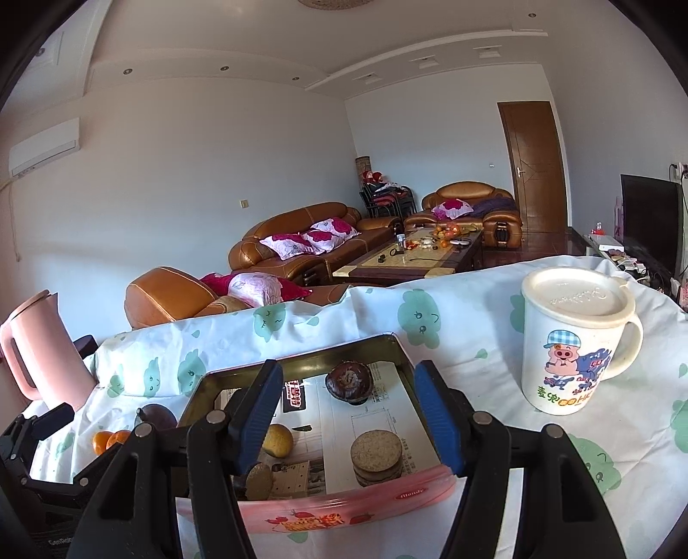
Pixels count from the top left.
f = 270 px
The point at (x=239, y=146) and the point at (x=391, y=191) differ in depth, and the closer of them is the point at (x=239, y=146).
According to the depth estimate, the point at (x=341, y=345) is 0.24 metres from the camera.
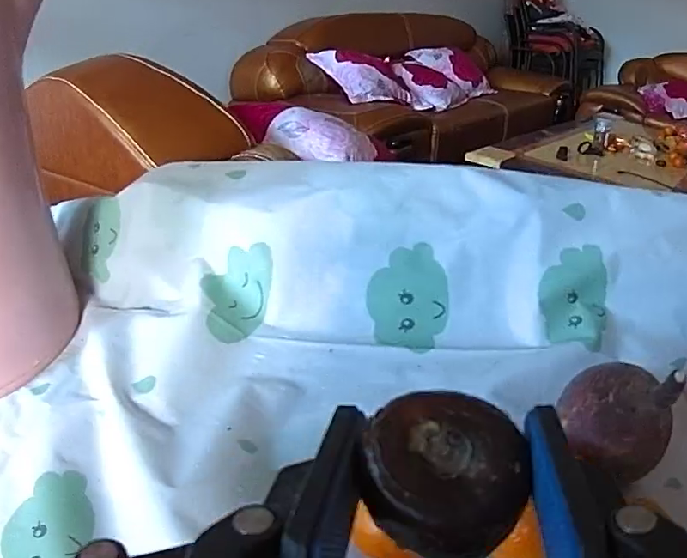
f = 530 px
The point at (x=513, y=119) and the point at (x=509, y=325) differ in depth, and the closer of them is the point at (x=509, y=325).
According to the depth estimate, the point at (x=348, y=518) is 0.09 metres from the camera.
